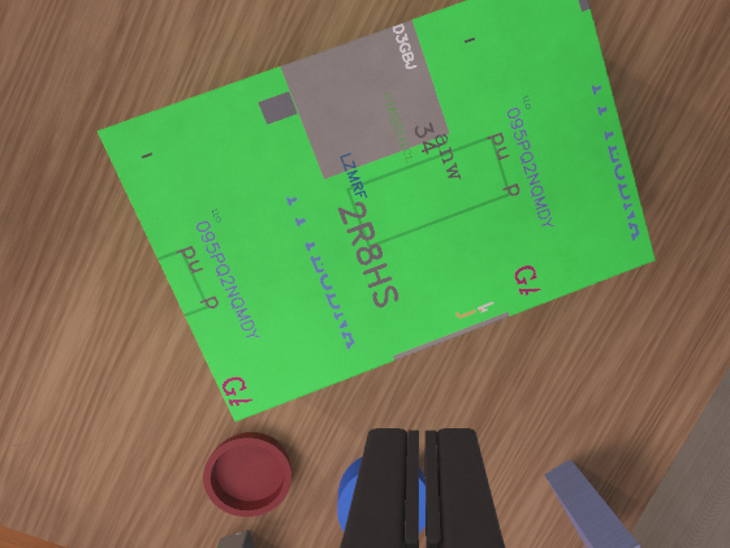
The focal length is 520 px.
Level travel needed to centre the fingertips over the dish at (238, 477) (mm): 145 mm
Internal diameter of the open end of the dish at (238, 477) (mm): 44 mm
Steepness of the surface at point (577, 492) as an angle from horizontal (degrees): 90 deg
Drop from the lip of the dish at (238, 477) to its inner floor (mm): 9 mm
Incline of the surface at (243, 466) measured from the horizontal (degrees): 0 deg
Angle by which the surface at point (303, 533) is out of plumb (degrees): 90 deg
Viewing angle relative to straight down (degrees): 9 deg
